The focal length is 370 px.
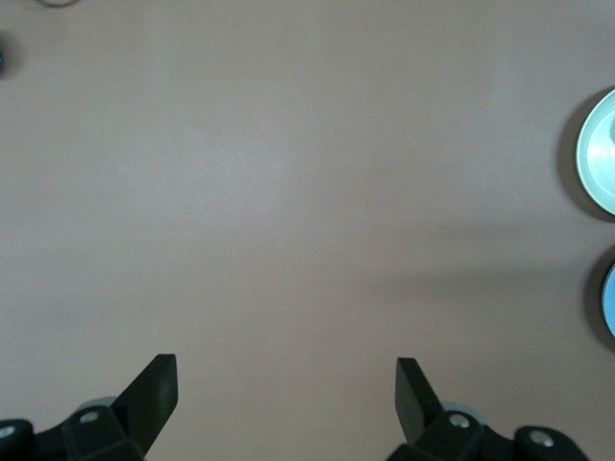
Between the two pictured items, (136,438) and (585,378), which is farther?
(585,378)

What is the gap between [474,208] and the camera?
0.555 meters

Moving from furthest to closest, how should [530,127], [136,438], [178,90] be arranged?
[178,90], [530,127], [136,438]

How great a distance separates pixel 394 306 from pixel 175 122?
44.8cm

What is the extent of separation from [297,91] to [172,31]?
21.7cm

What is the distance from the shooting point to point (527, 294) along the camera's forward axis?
21.98 inches

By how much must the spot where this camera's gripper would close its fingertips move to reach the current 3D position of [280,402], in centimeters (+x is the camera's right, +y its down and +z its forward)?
(-3.9, 21.3, 44.2)

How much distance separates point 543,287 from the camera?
1.822 feet

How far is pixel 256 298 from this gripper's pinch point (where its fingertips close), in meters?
0.440

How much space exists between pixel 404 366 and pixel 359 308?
17.68 inches

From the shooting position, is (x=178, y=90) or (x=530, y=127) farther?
(x=178, y=90)

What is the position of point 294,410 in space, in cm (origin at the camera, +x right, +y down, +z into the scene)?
(-2.6, 28.7, 60.5)

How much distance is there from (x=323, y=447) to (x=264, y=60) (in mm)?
621

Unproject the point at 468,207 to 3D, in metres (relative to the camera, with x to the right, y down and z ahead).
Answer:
(0.236, -0.040, 0.556)

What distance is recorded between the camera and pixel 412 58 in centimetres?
54.4

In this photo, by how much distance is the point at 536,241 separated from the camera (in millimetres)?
551

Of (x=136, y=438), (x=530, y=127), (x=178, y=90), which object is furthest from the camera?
(x=178, y=90)

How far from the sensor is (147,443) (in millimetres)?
122

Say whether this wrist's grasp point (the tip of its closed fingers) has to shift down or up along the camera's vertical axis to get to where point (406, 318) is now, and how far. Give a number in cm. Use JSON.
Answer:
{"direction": "down", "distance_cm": 6.8}

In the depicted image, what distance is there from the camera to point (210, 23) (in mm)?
565

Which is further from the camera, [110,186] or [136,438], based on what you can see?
[110,186]

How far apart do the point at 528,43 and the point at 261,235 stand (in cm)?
48.1

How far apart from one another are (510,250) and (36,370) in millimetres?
808

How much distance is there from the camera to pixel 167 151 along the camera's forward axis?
23.14 inches

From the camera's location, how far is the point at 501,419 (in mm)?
576

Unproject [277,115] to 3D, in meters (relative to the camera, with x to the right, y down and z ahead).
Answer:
(-0.051, -0.182, 0.568)

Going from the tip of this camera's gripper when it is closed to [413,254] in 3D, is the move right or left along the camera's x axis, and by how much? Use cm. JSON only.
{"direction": "right", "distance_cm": 16.8}
